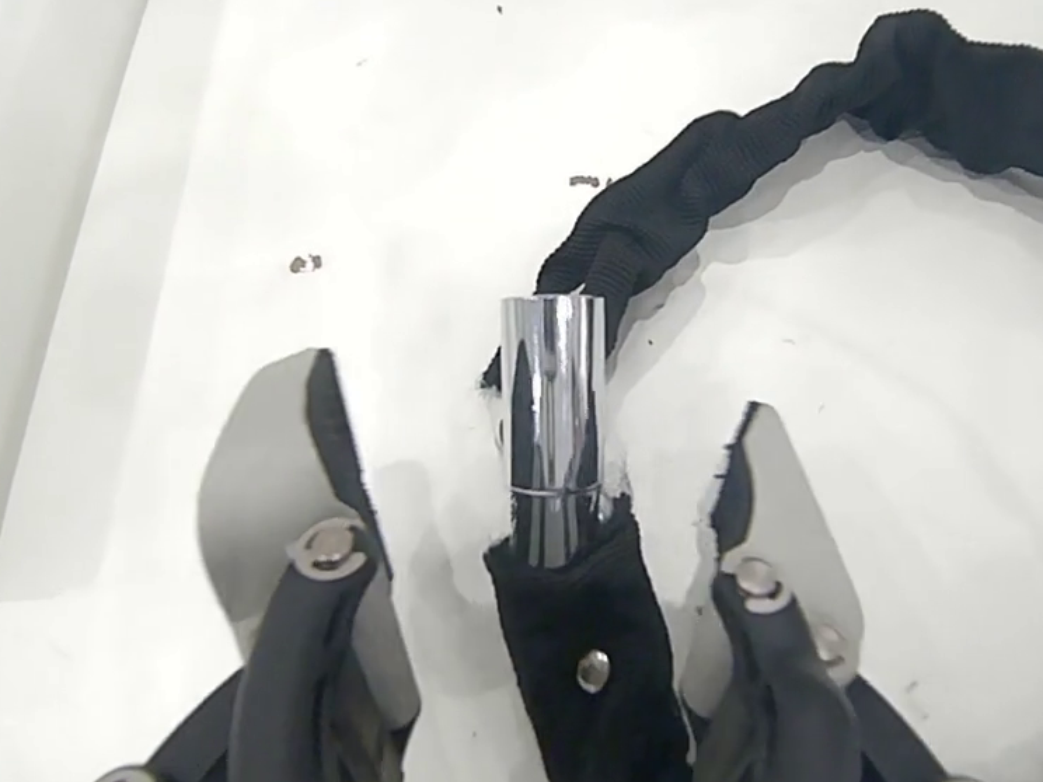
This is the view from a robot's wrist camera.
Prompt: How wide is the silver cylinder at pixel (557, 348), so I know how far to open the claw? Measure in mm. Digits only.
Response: 17

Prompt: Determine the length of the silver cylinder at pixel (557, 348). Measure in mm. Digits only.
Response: 46

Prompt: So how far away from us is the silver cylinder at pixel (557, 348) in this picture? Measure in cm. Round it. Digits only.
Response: 11

